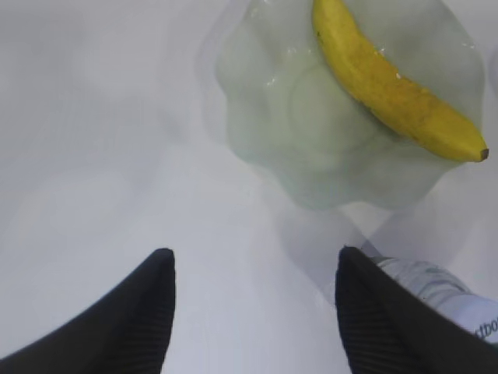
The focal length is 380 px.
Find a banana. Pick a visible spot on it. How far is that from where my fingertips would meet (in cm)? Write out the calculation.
Where the fingertips would meet: at (256, 275), depth ~ 12.0 cm
Banana: at (405, 105), depth ~ 31.7 cm
Ahead = object depth - fingertip depth = 31.7 - 12.0 = 19.7 cm
Right of the fingertips ~ 12.7 cm
Down from the fingertips ~ -8.8 cm
Distance = sqrt(ahead**2 + right**2 + down**2) = sqrt(19.7**2 + 12.7**2 + (-8.8)**2) = 25.0 cm
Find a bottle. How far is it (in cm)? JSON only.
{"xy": [461, 299], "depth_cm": 17.3}
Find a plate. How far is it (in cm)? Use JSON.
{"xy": [294, 125], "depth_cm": 35.8}
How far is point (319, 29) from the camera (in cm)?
33.1
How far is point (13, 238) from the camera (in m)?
0.349
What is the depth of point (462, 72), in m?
0.357
